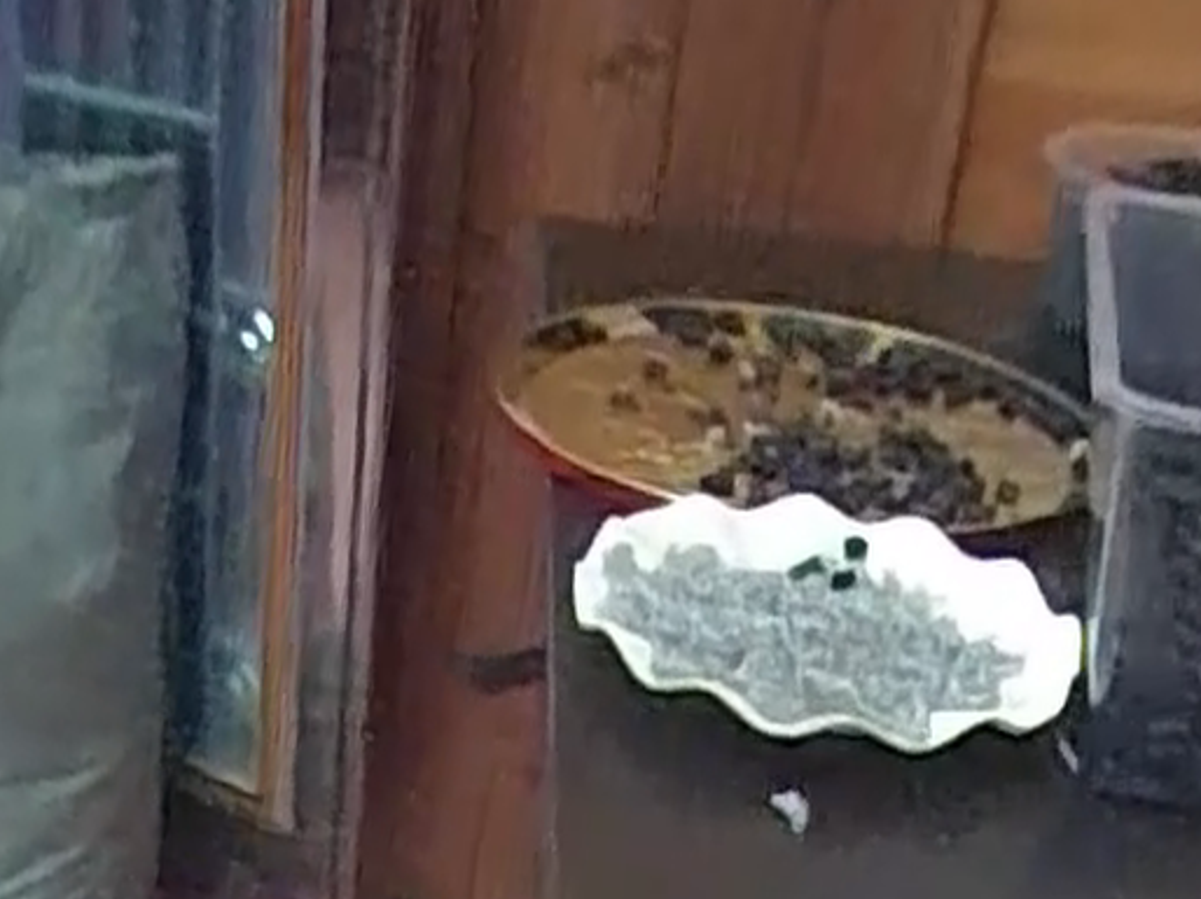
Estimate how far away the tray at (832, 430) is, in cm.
95.3
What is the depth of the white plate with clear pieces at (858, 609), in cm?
71.1
